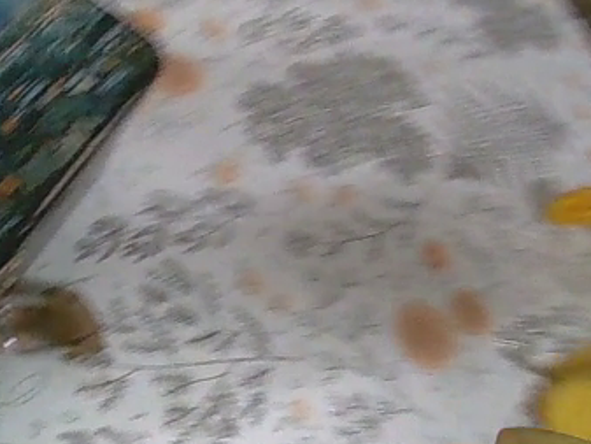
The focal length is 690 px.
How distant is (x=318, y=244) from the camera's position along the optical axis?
1.250 feet

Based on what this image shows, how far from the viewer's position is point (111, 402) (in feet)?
0.932

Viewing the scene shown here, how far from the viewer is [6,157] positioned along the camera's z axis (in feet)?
0.717

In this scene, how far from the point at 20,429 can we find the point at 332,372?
0.502 ft

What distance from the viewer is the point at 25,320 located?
11.03 inches

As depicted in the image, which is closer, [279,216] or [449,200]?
[279,216]

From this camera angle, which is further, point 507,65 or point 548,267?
point 507,65

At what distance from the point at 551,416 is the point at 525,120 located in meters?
0.385

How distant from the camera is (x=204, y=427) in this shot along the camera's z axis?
0.984 feet

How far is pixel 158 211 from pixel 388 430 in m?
0.159

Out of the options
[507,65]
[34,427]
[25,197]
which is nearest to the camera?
[25,197]

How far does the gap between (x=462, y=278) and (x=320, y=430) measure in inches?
5.75

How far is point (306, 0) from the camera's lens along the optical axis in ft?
1.571

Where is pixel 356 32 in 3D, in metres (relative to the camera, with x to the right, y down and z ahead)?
(0.043, -0.134, 0.490)

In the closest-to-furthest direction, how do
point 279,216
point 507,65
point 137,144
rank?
point 137,144
point 279,216
point 507,65

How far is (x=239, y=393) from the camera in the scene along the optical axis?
12.43 inches

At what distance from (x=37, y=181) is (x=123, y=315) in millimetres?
102

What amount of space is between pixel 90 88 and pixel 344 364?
18.9 cm

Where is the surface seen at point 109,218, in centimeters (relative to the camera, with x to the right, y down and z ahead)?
(-9.0, -0.2, 32.4)

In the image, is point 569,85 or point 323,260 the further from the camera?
point 569,85

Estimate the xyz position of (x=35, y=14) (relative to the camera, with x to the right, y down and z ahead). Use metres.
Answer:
(-0.099, -0.079, 0.250)

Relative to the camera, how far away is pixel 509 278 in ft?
1.458

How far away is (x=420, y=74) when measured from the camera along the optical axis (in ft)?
1.648
